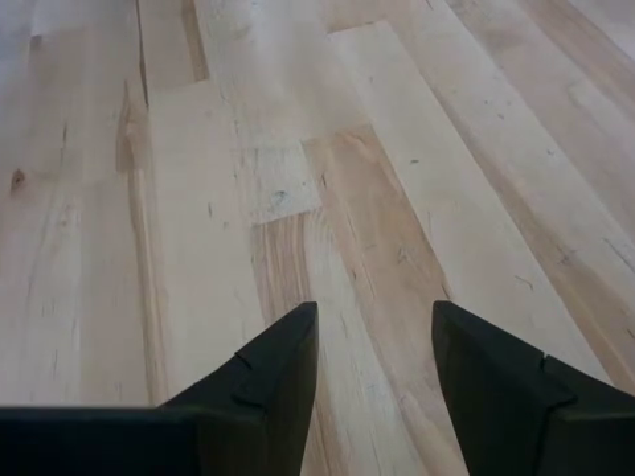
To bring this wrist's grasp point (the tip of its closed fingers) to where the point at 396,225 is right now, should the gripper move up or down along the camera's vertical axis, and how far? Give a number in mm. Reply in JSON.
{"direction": "up", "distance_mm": 26}

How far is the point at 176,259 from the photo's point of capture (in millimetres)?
221

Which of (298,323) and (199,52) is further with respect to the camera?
(199,52)

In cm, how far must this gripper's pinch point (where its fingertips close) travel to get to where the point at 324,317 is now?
8.8

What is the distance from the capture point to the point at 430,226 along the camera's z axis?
0.212 metres

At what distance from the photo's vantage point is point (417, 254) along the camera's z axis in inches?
8.07

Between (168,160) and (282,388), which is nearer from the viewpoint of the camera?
(282,388)

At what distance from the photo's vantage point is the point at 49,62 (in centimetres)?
32.6

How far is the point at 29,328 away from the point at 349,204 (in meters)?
0.169

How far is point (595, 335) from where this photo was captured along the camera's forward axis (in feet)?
0.572

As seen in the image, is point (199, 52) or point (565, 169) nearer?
point (565, 169)

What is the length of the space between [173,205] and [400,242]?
125 mm

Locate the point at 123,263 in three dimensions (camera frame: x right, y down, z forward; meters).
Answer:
(-0.099, 0.013, 0.224)

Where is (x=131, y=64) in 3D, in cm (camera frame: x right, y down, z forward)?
(-13.2, -12.4, 31.1)

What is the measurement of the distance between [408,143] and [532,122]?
72 mm

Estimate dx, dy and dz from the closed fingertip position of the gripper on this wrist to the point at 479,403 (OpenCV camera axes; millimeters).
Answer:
(14, 10, -32)

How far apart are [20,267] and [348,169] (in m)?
0.182

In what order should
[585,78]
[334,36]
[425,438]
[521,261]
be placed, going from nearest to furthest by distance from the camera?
[425,438], [521,261], [585,78], [334,36]

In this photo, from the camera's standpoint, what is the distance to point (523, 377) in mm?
65

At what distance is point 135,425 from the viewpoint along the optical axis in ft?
0.114

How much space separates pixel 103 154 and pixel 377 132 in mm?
167

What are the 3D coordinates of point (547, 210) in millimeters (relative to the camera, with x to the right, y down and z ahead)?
(114, -14, 207)

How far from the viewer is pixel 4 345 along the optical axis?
20.9 centimetres

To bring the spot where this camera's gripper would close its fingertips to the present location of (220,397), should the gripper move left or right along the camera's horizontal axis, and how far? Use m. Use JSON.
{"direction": "left", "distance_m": 0.029}

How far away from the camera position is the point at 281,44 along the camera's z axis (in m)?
0.302

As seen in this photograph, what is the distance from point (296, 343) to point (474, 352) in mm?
33

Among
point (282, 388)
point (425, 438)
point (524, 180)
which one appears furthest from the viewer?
point (524, 180)
